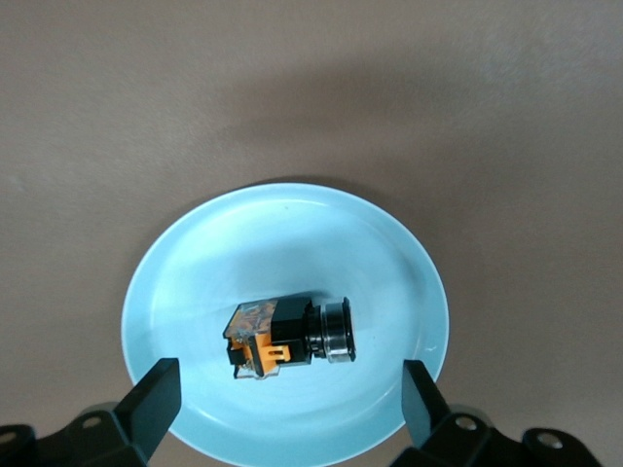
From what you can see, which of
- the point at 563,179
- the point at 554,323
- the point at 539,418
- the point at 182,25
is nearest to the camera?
the point at 182,25

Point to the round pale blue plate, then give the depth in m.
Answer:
(196, 282), 0.217 m

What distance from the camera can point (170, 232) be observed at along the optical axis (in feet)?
0.648

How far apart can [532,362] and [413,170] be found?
0.158 meters

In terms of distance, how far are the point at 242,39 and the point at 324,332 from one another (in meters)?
0.154

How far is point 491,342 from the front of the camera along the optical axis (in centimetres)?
24.6

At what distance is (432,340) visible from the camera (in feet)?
0.742

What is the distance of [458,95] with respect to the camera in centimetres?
20.2

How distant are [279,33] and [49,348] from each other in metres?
0.228

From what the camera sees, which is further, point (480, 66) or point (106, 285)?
point (106, 285)

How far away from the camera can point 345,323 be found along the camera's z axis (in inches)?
7.68

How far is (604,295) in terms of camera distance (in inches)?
9.51

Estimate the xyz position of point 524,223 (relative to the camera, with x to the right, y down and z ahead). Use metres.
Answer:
(0.126, -0.009, 0.225)

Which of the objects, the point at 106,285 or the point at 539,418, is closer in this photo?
the point at 106,285

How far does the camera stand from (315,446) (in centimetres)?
24.9

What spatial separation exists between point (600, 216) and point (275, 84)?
20.7 centimetres

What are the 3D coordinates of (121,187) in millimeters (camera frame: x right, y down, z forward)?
(-106, -28, 205)

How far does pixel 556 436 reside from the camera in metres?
0.095
